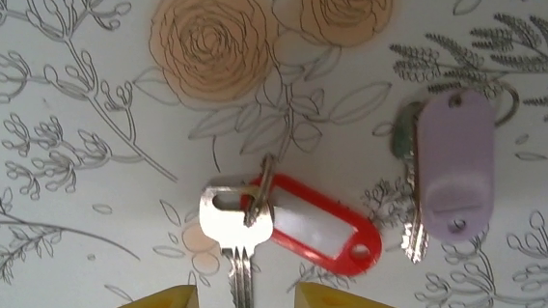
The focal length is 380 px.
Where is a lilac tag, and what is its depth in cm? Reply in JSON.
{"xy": [454, 172], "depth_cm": 11.3}
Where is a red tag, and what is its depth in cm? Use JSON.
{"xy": [321, 231], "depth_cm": 12.4}
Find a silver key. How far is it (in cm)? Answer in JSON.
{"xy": [237, 239], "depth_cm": 12.8}
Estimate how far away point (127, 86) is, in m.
0.121
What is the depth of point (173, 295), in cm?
8.2
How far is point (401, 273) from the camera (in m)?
0.127
